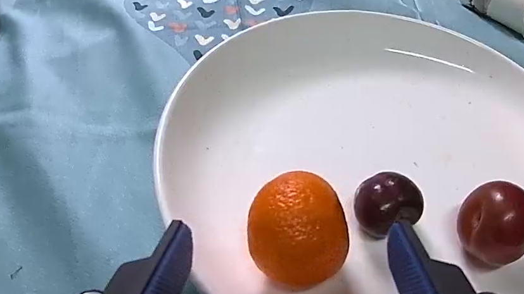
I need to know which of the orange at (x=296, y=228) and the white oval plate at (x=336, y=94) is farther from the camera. The white oval plate.
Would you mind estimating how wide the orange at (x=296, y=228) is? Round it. 4 cm.
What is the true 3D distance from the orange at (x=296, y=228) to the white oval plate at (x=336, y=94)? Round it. 14 cm.
